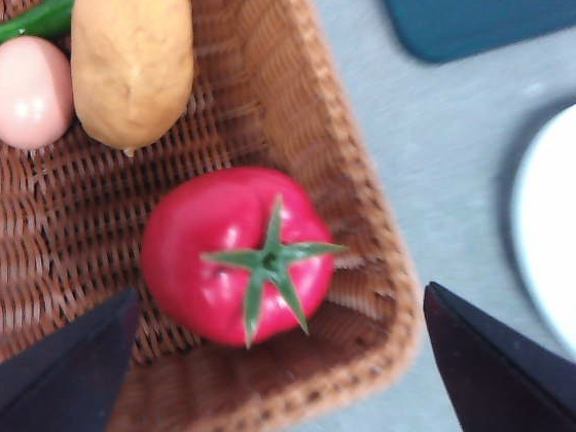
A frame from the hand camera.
[INFO] the brown wicker basket @ (352, 154) relative offset (hand frame): right by 3 cm / up by 1 cm / forward by 10 cm
[INFO] the green pepper @ (47, 18) relative offset (hand frame): left by 13 cm / up by 7 cm / forward by 16 cm
[INFO] tool tip to the glossy red tomato @ (239, 253): 6 cm
